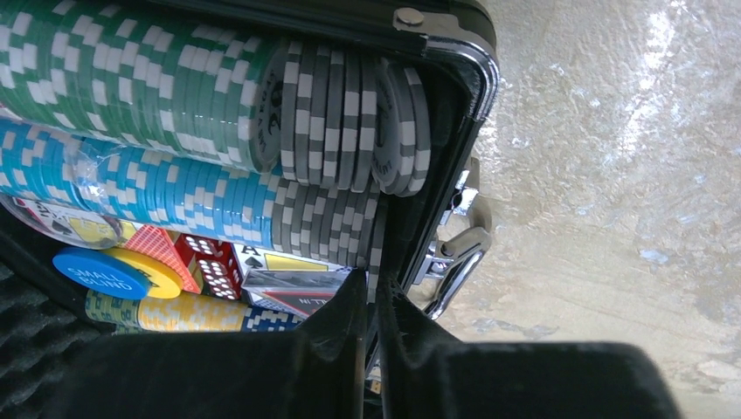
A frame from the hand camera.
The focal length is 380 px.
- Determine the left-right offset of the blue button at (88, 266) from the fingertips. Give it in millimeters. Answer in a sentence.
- The horizontal offset in the image from the tool tip to the blue button at (88, 266) is 154 millimeters to the left.
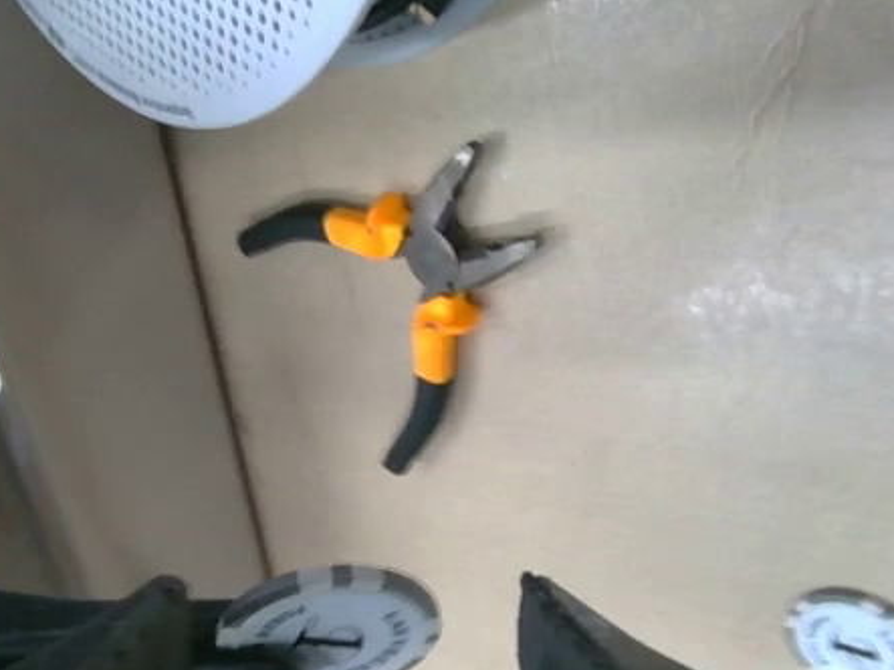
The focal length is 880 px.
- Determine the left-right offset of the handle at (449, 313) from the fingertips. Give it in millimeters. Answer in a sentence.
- The horizontal offset in the image from the tool tip to the handle at (449, 313) is 31 millimeters to the right.
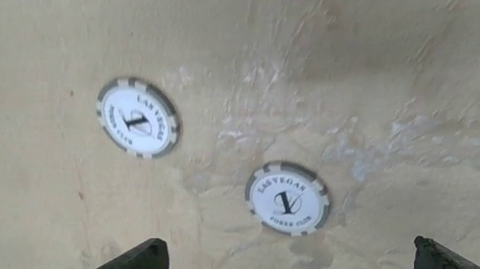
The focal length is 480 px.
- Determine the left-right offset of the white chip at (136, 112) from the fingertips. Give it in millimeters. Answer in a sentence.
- The horizontal offset in the image from the tool tip to the white chip at (136, 112) is 68 millimeters to the left.
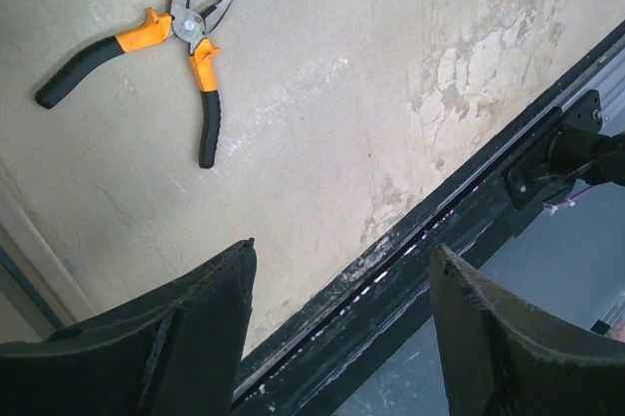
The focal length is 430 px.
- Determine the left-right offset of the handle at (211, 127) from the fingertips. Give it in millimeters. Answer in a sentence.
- The horizontal offset in the image from the tool tip to the handle at (211, 127) is 106 millimeters to the left.
